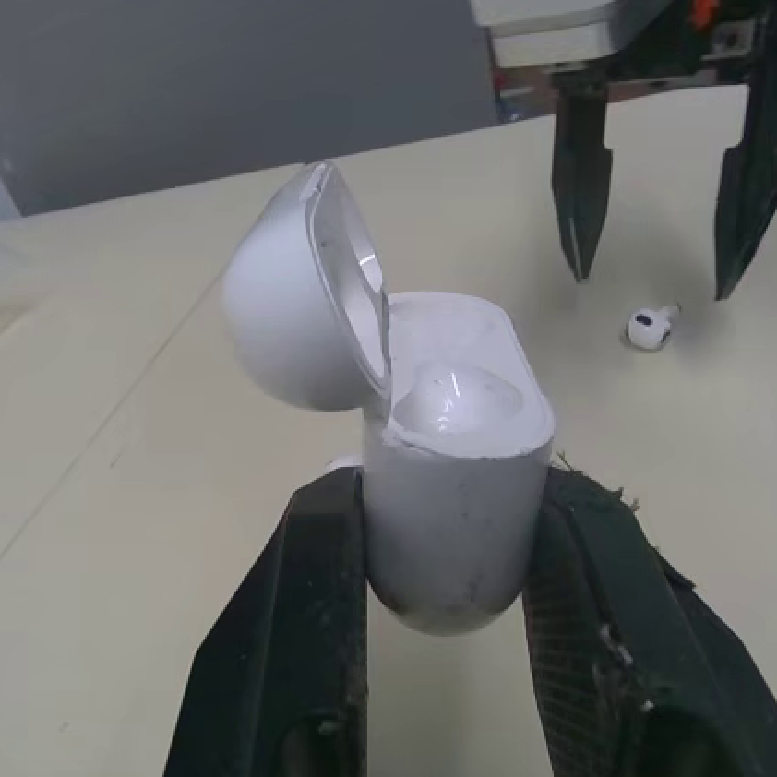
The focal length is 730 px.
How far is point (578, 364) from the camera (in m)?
0.295
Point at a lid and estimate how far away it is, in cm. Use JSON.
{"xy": [292, 292], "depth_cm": 6.8}
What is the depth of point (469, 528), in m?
0.078
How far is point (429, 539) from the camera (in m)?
0.079
